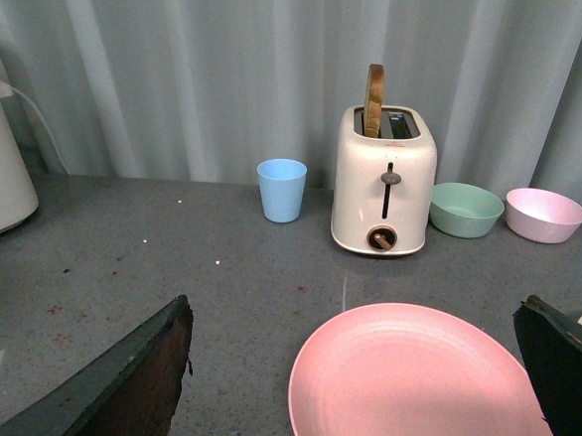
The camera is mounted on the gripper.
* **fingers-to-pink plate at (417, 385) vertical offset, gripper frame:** down 26.0 cm
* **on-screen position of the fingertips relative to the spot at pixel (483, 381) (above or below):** above
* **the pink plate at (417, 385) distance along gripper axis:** 18.1 cm
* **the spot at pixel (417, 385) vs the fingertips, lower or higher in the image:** lower
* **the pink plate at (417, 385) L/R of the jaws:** right
